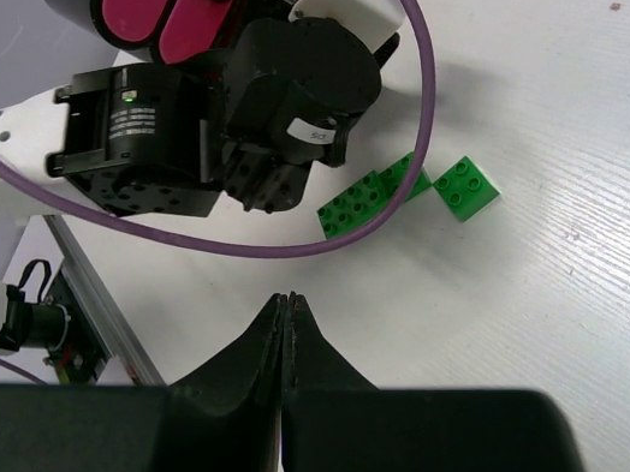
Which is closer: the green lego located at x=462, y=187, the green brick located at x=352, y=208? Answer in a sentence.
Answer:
Depth-wise, of the green lego located at x=462, y=187 and the green brick located at x=352, y=208, the nearer is the green lego.
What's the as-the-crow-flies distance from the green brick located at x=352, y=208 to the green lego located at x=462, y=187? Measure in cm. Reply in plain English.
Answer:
Straight-line distance, the green brick located at x=352, y=208 to the green lego located at x=462, y=187: 9.0 cm.
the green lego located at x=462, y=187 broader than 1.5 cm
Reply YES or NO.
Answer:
YES
